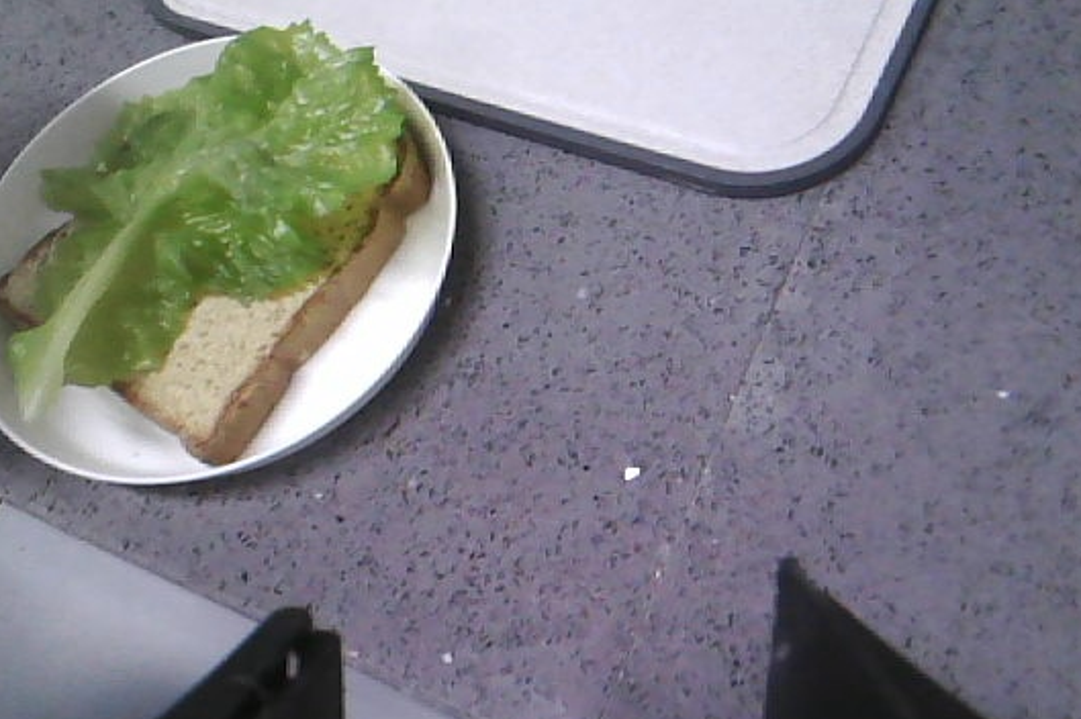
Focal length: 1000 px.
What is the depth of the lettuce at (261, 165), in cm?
34.1
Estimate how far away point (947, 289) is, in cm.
32.2
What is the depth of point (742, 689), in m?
0.283
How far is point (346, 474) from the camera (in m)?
0.331
